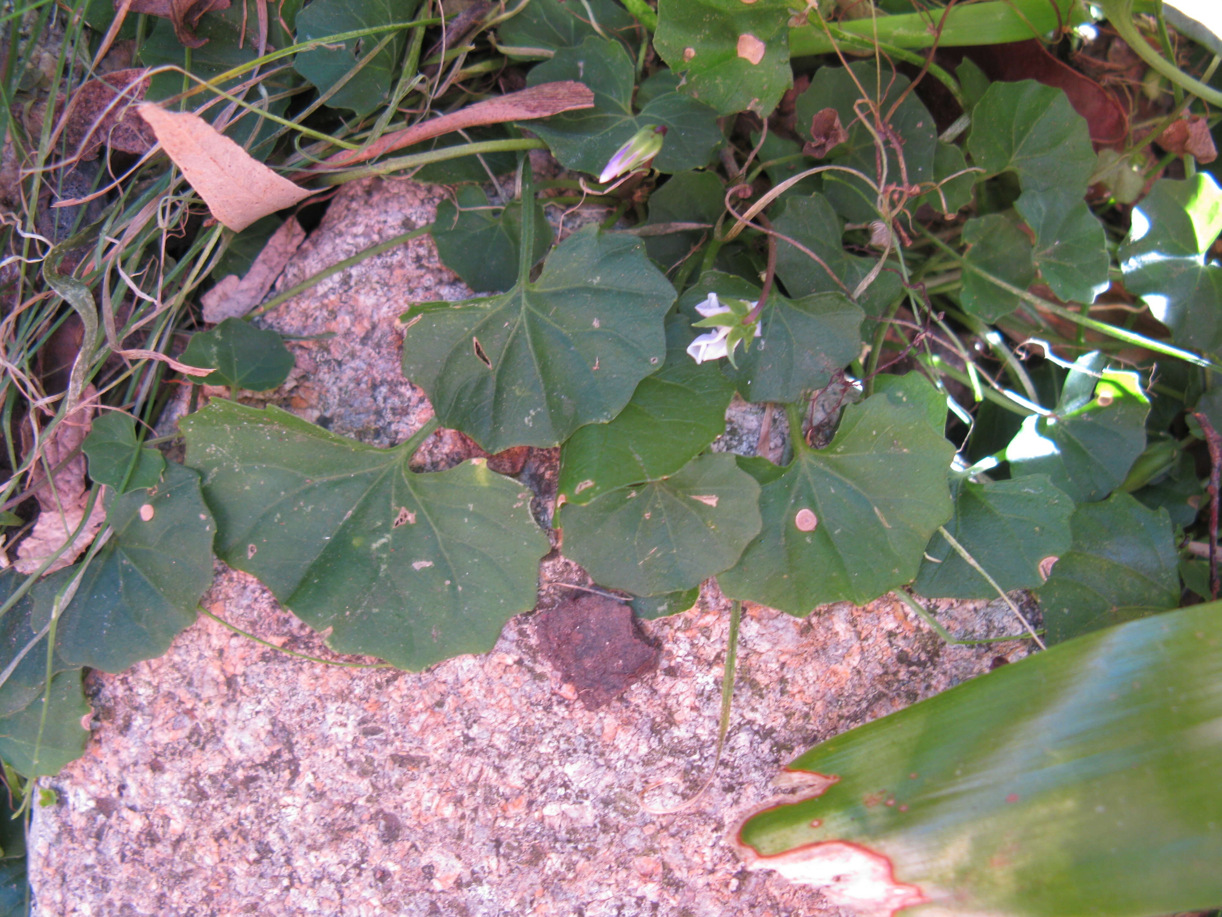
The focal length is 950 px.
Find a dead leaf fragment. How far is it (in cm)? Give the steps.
Pixel: (61, 498)
Edge pixels: (47, 571), (91, 385)
Apparent size = √((91 - 47)² + (571 - 385)²) = 191 px
True size ≈ 2.6 cm
Depth = focal length · true size / apparent size = 950 · 2.6 / 191 = 12.9 cm
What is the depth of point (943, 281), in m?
0.14
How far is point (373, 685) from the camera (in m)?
0.13
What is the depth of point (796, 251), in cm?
12.4
